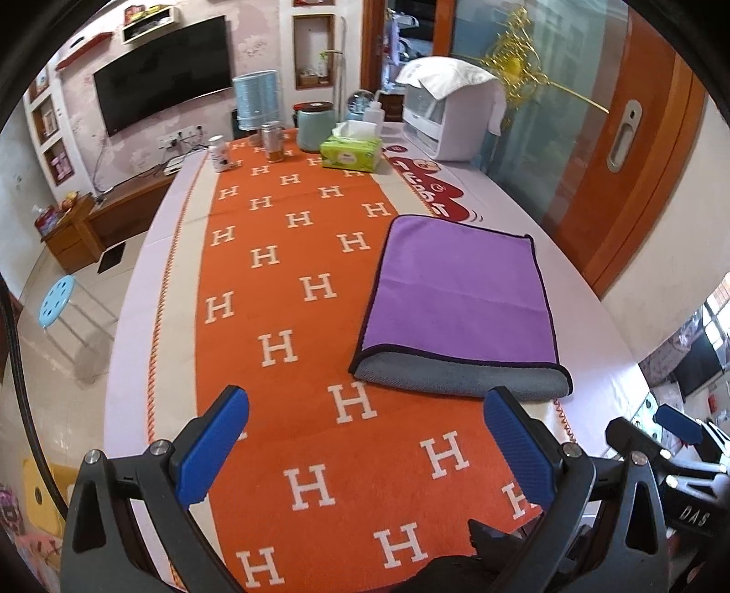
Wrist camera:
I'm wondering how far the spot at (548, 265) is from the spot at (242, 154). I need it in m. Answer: 0.870 m.
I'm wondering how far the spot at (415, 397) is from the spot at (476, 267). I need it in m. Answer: 0.247 m.
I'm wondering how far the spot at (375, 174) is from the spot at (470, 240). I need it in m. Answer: 0.293 m.
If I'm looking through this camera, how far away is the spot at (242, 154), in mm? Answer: 712 mm.
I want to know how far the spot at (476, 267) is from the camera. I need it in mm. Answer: 435 mm.
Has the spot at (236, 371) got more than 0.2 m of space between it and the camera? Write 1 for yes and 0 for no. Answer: 1
